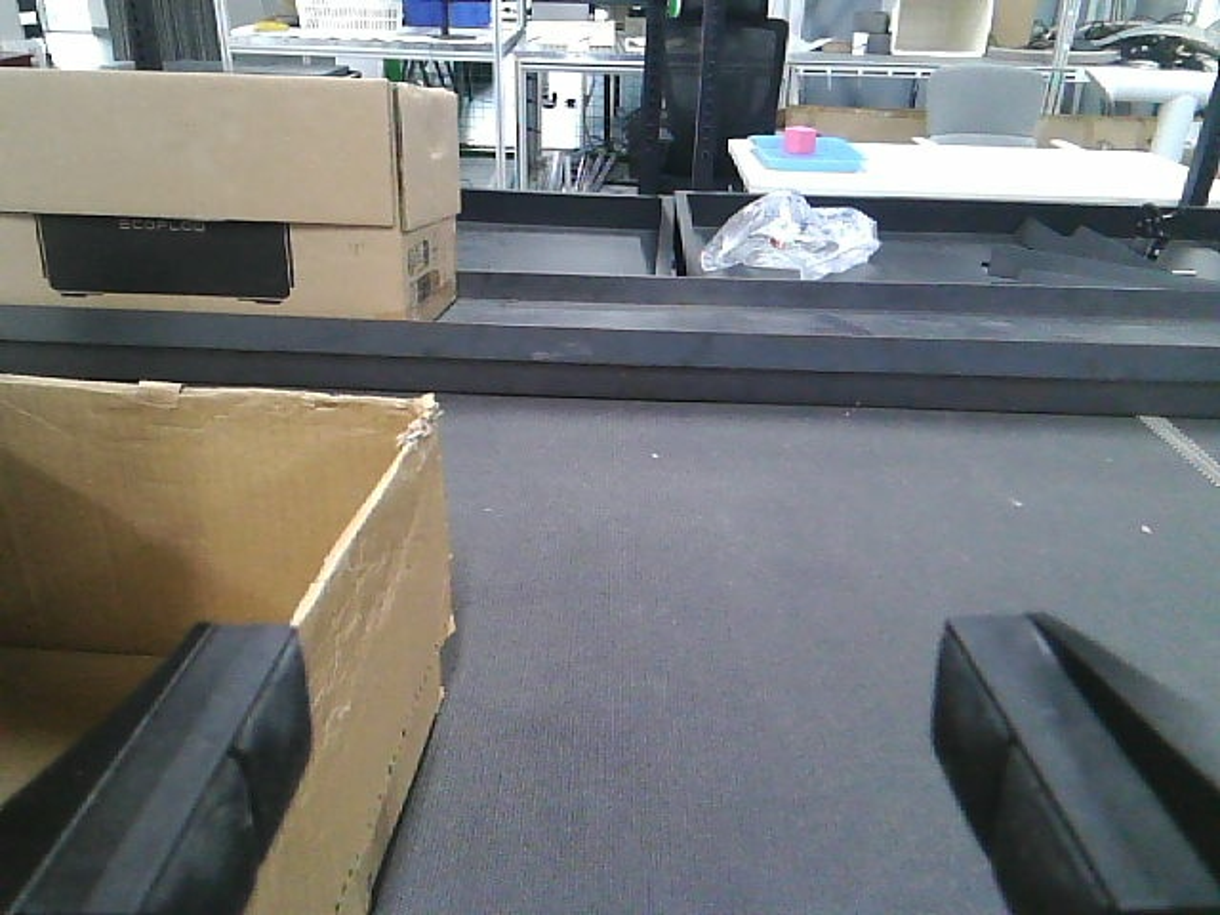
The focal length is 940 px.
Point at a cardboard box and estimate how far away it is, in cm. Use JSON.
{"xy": [201, 191], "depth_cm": 88.1}
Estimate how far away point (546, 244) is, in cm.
168.7
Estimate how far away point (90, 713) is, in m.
0.536
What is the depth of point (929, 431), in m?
0.901
